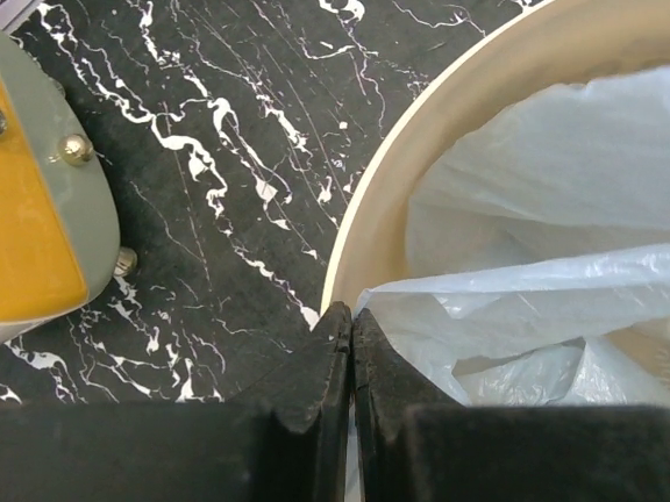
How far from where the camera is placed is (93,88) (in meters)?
0.43

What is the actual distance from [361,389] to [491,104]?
0.11 meters

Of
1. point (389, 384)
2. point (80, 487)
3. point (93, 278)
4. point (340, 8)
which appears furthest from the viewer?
point (340, 8)

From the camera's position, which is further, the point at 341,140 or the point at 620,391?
the point at 341,140

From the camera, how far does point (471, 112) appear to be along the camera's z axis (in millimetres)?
154

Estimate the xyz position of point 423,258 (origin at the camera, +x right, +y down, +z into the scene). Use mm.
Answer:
(32, 3, 178)

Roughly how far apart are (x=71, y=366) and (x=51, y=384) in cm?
2.5

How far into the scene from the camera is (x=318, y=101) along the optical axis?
397 millimetres

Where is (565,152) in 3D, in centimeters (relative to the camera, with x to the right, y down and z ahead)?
(6.7, -2.9, 14.3)

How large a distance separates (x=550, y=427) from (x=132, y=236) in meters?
0.43

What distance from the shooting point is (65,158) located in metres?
0.36

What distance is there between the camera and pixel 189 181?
1.367 feet

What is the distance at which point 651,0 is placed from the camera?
0.14 m

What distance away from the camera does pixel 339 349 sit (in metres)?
0.10

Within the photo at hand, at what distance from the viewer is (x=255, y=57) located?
406 mm

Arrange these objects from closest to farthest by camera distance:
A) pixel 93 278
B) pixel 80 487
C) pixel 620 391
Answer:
1. pixel 80 487
2. pixel 620 391
3. pixel 93 278

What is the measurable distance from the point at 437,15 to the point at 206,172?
0.22 meters

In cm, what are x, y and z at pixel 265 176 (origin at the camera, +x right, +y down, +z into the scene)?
(-5.5, -6.0, 40.5)

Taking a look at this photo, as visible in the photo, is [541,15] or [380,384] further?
[541,15]

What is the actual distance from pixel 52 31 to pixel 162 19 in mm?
100

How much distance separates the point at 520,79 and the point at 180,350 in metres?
0.35

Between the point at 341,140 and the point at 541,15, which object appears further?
the point at 341,140

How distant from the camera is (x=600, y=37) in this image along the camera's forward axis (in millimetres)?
146
